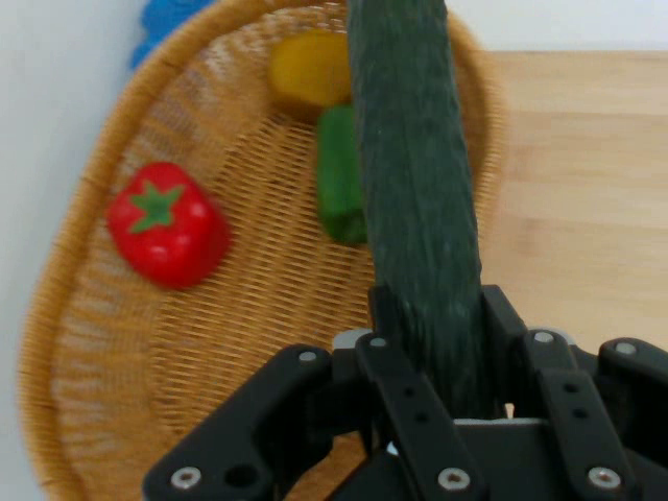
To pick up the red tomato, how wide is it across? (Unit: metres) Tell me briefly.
roughly 0.075 metres
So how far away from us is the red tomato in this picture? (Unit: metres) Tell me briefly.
Somewhere near 0.384 metres.
